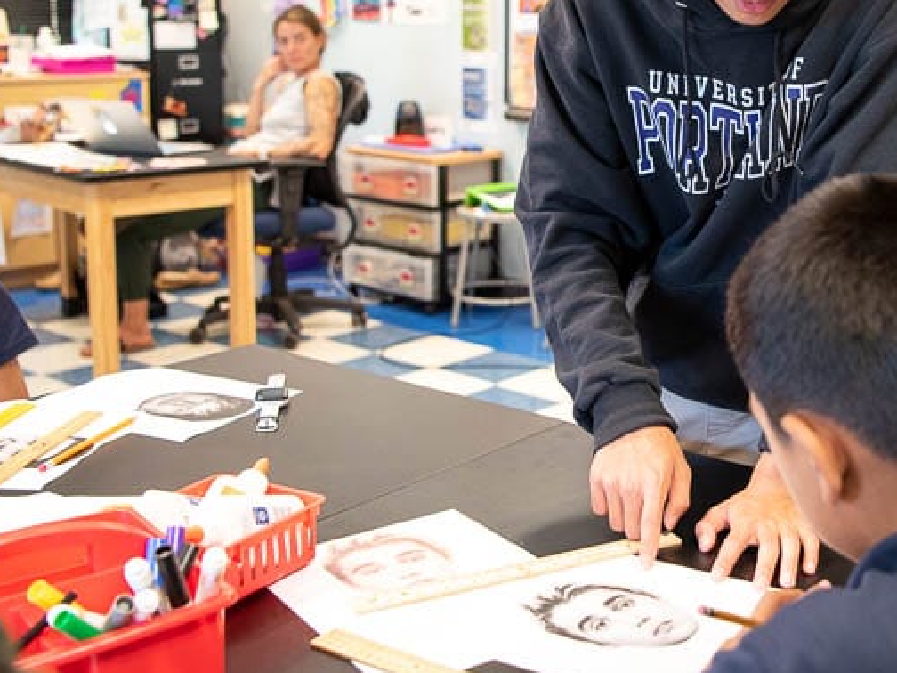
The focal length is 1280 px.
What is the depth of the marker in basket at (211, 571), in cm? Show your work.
Opposite edges: (215, 547), (204, 601)
Actual size ~ 4.3 cm
Apparent size = sqrt((215 - 204)**2 + (601 - 547)**2) = 55 px
Distance = focal length * actual size / apparent size = 1280 * 4.3 / 55 = 100.1 cm
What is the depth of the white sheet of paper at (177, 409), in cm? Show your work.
Opposite edges: (39, 399), (286, 401)
Actual size ~ 31.7 cm
Apparent size = sqrt((286 - 39)**2 + (401 - 399)**2) = 247 px
Distance = focal length * actual size / apparent size = 1280 * 31.7 / 247 = 164.3 cm
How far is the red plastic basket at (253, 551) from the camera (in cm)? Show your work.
Opposite edges: (207, 477), (262, 590)
Actual size ~ 11.1 cm
Apparent size = sqrt((262 - 207)**2 + (590 - 477)**2) = 126 px
Distance = focal length * actual size / apparent size = 1280 * 11.1 / 126 = 112.8 cm
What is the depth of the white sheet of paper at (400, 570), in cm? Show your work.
Opposite edges: (270, 590), (532, 557)
Actual size ~ 24.7 cm
Apparent size = sqrt((532 - 270)**2 + (590 - 557)**2) = 264 px
Distance = focal length * actual size / apparent size = 1280 * 24.7 / 264 = 119.8 cm
